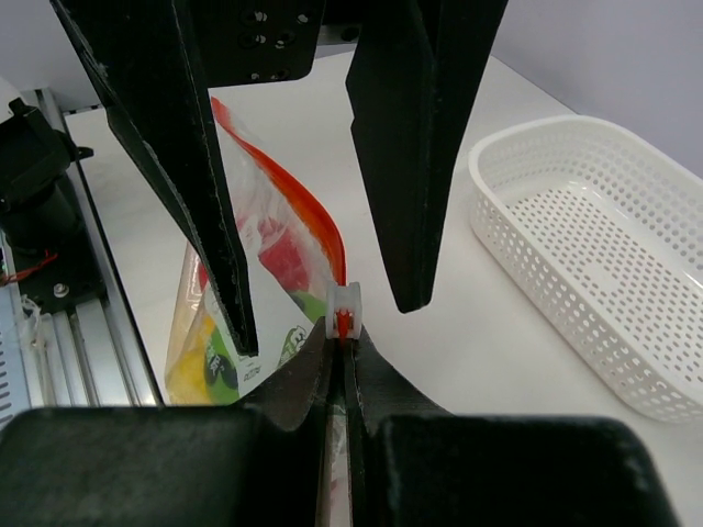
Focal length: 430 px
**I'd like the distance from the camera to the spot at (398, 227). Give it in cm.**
~11.6cm

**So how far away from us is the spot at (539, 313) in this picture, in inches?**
~17.5in

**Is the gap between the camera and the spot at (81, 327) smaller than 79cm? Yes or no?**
yes

